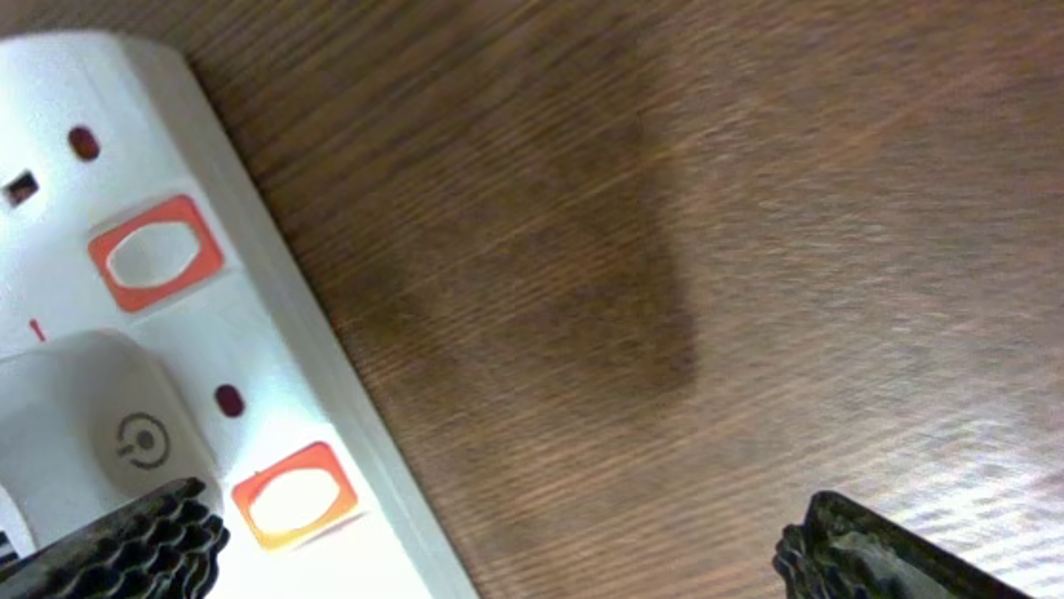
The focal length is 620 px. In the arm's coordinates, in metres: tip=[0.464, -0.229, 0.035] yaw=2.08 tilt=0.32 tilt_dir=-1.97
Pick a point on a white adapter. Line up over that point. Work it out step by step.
White adapter: at (88, 226)
Going straight down, the gripper lands at: (546, 418)
Offset right in the picture ~ -0.084 m
Offset up in the picture ~ 0.042 m
Picture right, in the arm's axes = (cos(yaw), sin(yaw)) = (cos(2.08), sin(2.08)) = (-0.487, 0.873)
Picture up, in the arm's axes = (-sin(yaw), cos(yaw)) = (-0.873, -0.487)
Move = offset right * picture right + offset up * picture up = -0.084 * (-0.487, 0.873) + 0.042 * (-0.873, -0.487) = (0.004, -0.094) m
Target = tip + move = (0.464, -0.229) + (0.004, -0.094) = (0.468, -0.323) m
Length of the move = sqrt(0.004**2 + (-0.094)**2) = 0.094 m
Lined up before the move (within 0.02 m)? 0.094 >= 0.02, so no
